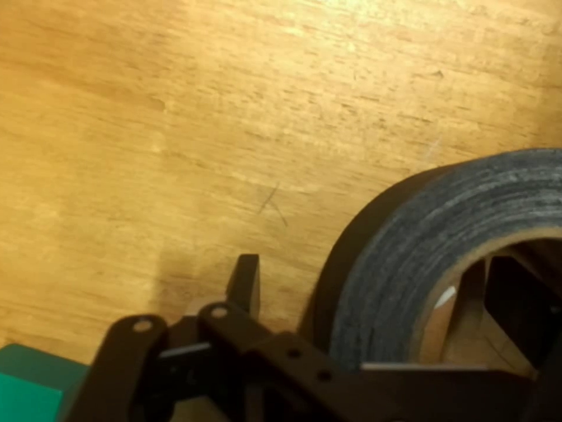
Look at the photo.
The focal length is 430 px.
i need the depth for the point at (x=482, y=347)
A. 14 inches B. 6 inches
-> B.
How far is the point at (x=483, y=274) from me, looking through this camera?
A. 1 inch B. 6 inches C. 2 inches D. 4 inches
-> B.
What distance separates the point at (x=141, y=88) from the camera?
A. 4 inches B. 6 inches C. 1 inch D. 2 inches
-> B.
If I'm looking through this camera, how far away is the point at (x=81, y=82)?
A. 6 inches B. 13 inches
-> A.
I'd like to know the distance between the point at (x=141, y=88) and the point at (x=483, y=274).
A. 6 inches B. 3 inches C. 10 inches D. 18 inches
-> A.
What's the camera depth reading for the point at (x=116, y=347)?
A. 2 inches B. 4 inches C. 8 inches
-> B.
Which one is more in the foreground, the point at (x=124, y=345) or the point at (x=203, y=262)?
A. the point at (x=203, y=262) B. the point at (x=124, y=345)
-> B.
